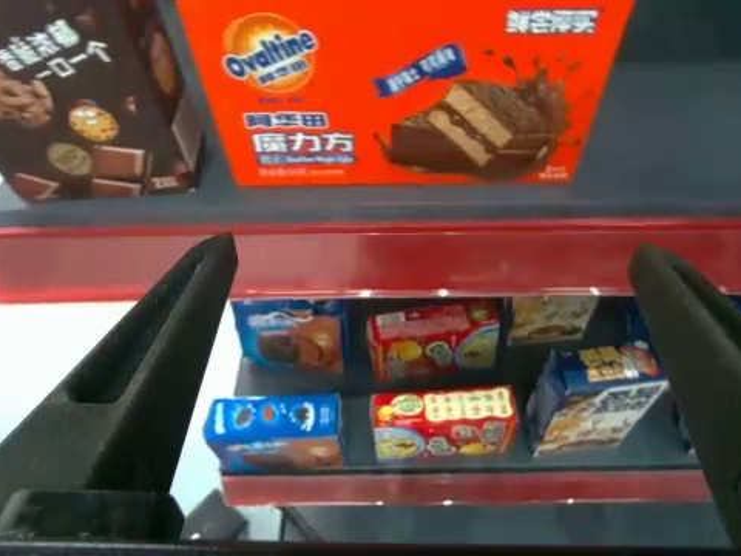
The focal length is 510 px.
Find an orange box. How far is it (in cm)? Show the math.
Position in the image: (408, 91)
Endpoints: (207, 93), (601, 93)
Size in pixels = 601 - 207 = 394 px
True size ≈ 15.7 cm
Depth = focal length * true size / size in pixels = 510 * 15.7 / 394 = 20.3 cm
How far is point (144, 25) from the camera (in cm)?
19.2
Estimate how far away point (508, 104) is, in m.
0.205
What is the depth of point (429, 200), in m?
0.231
